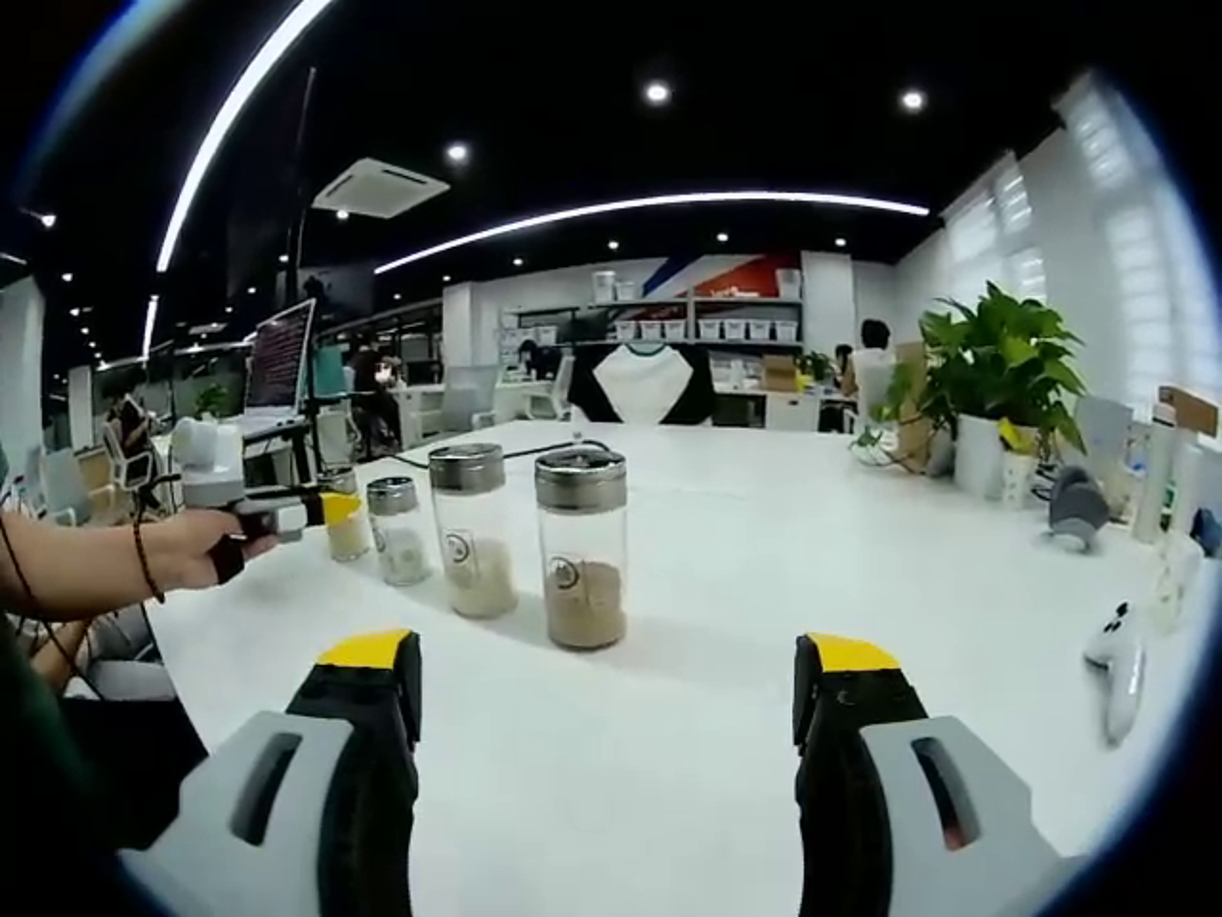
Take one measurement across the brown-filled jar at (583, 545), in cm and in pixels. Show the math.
True span: about 4.9 cm
Edge pixels: (540, 548), (624, 544)
Span in the image = sqrt((624 - 540)^2 + (548 - 544)^2) = 84 px
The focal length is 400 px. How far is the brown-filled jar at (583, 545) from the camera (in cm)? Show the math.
Depth = focal length * true span / span in the image = 400 * 4.9 / 84 = 23.3 cm
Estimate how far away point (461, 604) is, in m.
0.27
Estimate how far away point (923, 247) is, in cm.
299.0
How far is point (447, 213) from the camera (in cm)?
357.1
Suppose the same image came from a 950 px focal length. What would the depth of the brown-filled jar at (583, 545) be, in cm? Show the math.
Depth = focal length * true span / span in the image = 950 * 4.9 / 84 = 55.4 cm
